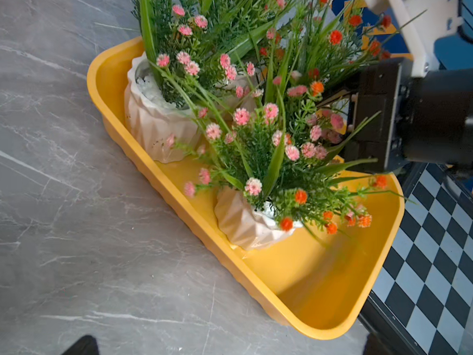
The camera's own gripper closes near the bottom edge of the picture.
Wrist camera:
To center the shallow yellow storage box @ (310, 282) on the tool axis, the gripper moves 3.7 in right and 6.1 in down.
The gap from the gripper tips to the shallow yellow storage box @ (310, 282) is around 10.4 in.
